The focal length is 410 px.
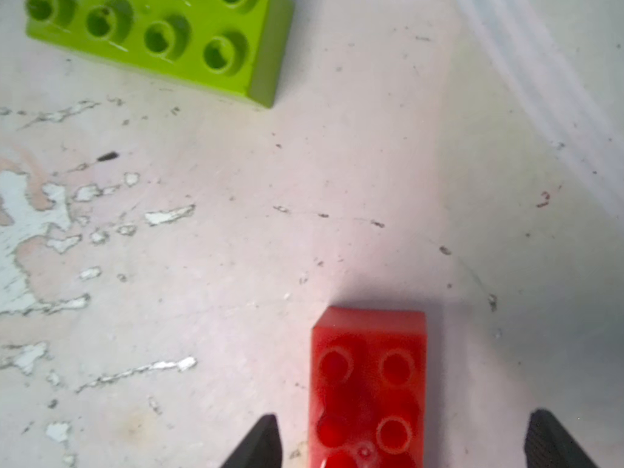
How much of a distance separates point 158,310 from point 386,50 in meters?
0.11

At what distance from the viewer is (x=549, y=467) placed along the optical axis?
0.08 meters

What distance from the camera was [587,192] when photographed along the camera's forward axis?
0.11 m

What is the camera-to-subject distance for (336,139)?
0.13 meters

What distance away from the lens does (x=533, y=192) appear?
117 millimetres

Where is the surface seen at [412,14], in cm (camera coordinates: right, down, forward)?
(3.2, -6.4, 12.0)

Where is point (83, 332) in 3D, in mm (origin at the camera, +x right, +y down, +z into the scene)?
(-72, 29, 156)

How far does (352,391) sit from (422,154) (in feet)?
0.22

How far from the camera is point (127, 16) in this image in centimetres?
11.9

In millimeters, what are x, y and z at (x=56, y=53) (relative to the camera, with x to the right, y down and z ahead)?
(-80, -55, 148)

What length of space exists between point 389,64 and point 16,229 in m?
0.13

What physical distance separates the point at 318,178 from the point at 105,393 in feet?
0.32

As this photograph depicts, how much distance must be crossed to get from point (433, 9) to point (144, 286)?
0.410ft

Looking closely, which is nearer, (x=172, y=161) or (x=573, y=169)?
(x=573, y=169)

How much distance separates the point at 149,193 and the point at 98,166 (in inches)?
0.73

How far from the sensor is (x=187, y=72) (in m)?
0.12

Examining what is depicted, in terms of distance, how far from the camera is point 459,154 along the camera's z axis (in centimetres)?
12.1

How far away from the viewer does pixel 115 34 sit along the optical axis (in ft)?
0.38

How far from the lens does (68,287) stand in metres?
0.15

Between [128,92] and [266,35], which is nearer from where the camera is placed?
[266,35]

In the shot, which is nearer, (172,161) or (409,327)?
(409,327)
